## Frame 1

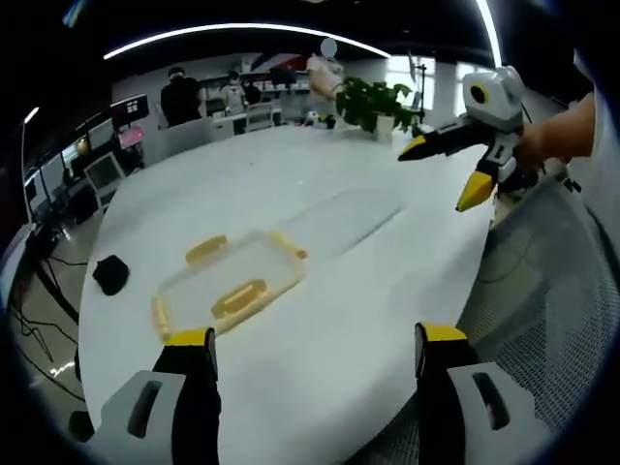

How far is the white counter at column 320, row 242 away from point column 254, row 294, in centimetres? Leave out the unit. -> 12.2
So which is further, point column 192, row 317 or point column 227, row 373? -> point column 192, row 317
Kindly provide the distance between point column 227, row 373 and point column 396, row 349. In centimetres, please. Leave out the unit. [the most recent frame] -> 15.6
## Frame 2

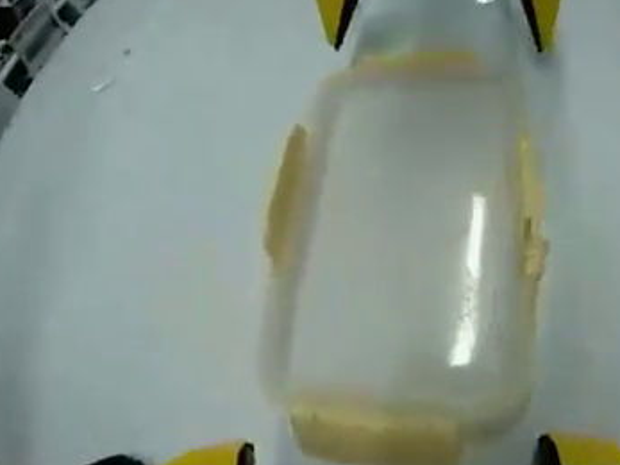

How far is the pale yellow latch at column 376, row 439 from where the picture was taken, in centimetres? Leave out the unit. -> 12.9
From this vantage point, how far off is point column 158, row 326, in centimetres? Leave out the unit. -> 19.6
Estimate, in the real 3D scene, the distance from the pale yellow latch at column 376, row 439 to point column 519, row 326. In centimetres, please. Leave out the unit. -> 7.1
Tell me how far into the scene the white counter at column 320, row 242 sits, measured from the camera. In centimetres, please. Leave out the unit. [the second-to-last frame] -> 27.9
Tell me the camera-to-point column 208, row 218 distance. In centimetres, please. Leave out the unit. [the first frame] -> 33.5
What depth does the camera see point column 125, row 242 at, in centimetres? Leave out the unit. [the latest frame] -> 23.7
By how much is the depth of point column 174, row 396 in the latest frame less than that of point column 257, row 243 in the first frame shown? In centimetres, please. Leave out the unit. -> 10.4
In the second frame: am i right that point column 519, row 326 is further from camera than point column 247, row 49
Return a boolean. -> false
